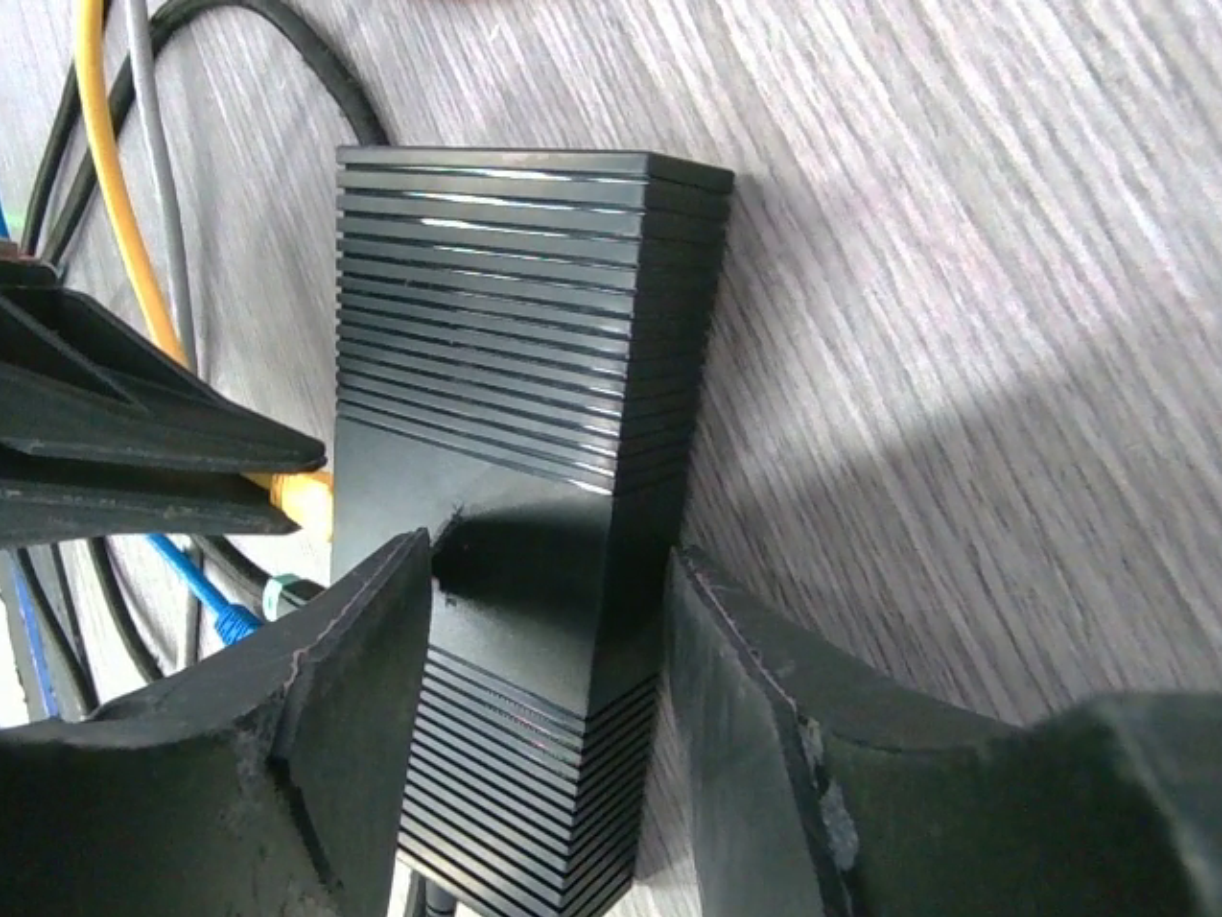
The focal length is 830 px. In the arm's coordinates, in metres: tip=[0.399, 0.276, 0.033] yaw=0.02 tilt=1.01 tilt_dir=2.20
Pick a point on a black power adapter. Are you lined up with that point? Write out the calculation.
Black power adapter: at (528, 258)
Going straight down, the gripper lands at: (536, 557)
Error right in the picture ≈ 0.009 m
Error up in the picture ≈ 0.051 m
Picture right, in the arm's axes = (cos(yaw), sin(yaw)) = (cos(0.02), sin(0.02)) = (1.000, 0.020)
Picture up, in the arm's axes = (-sin(yaw), cos(yaw)) = (-0.020, 1.000)
Move = error right * picture right + error up * picture up = 0.009 * (1.000, 0.020) + 0.051 * (-0.020, 1.000) = (0.008, 0.051) m
Goal = tip + move = (0.399, 0.276) + (0.008, 0.051) = (0.407, 0.327) m
Length of the move = sqrt(0.008^2 + 0.051^2) = 0.052 m
Lined up (within 0.02 m)? 0.052 >= 0.02, so no
